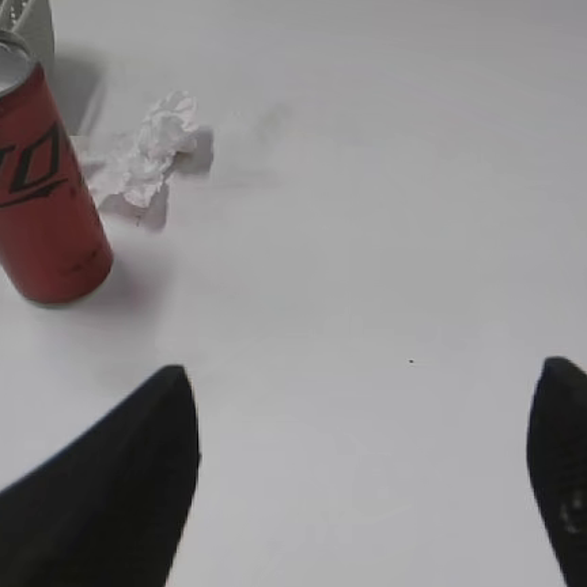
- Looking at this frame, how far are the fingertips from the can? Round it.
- I estimate 25 cm.
